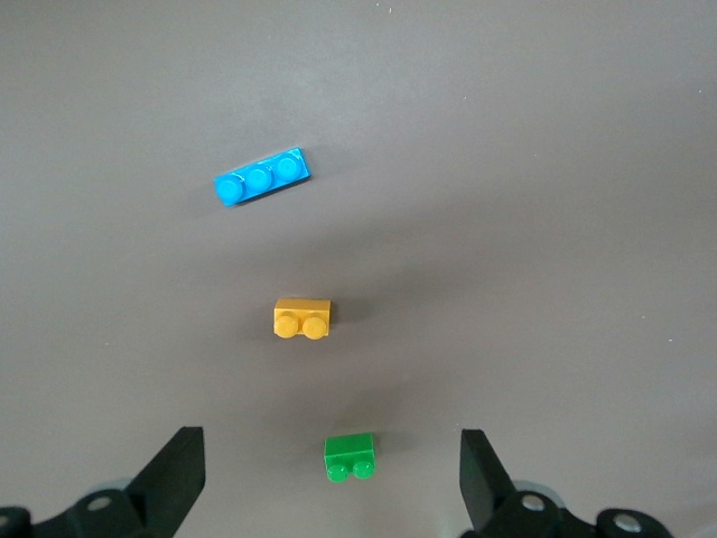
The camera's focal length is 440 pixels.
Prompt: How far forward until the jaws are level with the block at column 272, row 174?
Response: The block at column 272, row 174 is 292 millimeters ahead.

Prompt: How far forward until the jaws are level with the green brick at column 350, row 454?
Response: The green brick at column 350, row 454 is 361 millimeters ahead.

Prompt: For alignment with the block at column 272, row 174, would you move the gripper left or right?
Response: That's left.

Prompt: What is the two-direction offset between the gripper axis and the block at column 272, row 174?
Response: Move the gripper 81 millimeters left and 139 millimeters up.

